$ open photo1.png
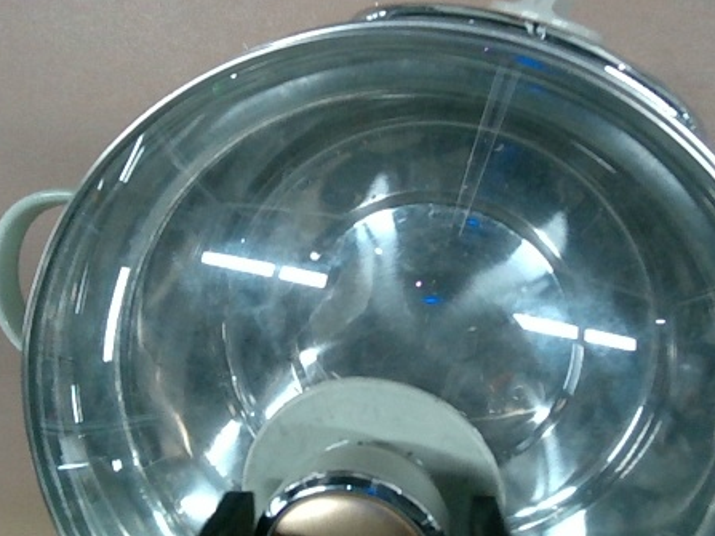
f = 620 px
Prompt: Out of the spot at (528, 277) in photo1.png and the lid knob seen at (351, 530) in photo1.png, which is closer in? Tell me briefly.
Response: The lid knob seen at (351, 530) in photo1.png is nearer.

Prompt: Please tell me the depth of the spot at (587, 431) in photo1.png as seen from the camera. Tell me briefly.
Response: The camera is 25.4 centimeters from the spot at (587, 431) in photo1.png.

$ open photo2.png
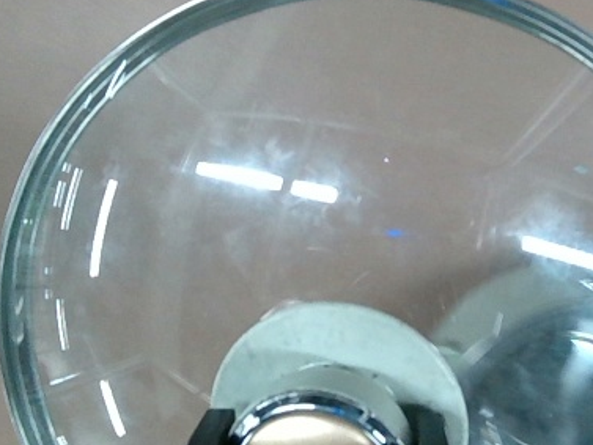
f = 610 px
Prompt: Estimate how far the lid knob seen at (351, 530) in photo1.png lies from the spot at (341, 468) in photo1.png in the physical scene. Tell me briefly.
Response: About 1.3 centimeters apart.

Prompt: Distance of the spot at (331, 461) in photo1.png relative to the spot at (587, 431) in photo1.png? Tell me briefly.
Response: About 15.7 centimeters.

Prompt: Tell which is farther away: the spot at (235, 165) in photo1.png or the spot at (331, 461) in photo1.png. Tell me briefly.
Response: I'd go with the spot at (235, 165) in photo1.png.

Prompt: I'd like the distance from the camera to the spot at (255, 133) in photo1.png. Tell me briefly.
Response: 19.9 centimeters from the camera.

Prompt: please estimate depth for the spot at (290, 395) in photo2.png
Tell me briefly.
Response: It's 13.7 centimeters away.

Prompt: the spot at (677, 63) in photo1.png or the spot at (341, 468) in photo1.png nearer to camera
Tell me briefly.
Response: That's the spot at (341, 468) in photo1.png.

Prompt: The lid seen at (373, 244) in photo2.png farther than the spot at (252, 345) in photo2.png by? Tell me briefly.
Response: by 27.8 centimeters

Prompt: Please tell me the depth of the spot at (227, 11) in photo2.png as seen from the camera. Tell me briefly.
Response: It's about 18.1 centimeters away.

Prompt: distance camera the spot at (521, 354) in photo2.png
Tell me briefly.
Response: I'd say 27.3 centimeters.

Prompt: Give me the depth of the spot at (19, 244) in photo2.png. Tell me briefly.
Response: Maybe 20.7 centimeters.

